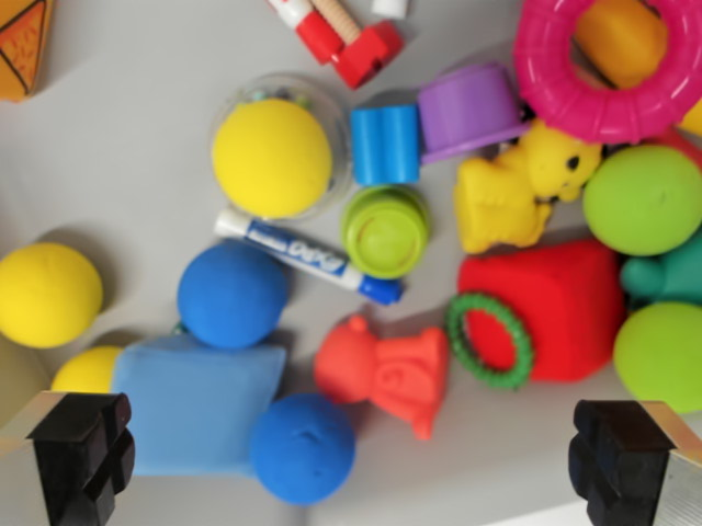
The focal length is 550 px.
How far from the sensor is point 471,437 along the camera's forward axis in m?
0.35

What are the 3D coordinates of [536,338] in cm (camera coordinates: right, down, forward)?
(10.3, 4.2, 32.0)

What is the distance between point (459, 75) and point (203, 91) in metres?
0.15

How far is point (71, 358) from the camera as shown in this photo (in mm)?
345

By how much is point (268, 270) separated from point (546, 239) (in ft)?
0.56

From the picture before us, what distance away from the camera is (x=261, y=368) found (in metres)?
0.34

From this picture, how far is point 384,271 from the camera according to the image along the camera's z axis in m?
0.32

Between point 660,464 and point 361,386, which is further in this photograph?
point 361,386

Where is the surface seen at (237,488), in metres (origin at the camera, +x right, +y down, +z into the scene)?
(-0.076, 0.142, 0.353)

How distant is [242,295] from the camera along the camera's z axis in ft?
1.00

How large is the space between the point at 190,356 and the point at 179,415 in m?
0.03

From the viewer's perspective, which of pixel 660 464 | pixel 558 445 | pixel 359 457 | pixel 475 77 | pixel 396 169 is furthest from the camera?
pixel 359 457

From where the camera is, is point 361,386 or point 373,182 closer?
point 373,182

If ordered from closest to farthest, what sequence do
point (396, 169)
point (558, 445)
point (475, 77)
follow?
point (475, 77)
point (396, 169)
point (558, 445)

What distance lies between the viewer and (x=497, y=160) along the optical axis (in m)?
0.30

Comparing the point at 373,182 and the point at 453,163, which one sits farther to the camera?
the point at 453,163

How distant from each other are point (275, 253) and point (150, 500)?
0.581 ft

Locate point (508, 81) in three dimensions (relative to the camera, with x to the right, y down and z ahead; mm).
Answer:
(77, -93, 284)

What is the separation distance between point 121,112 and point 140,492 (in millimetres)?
237

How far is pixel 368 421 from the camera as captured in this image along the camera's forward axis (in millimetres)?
374

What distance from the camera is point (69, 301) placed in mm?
318

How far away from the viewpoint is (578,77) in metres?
0.30

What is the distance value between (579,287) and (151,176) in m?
0.26
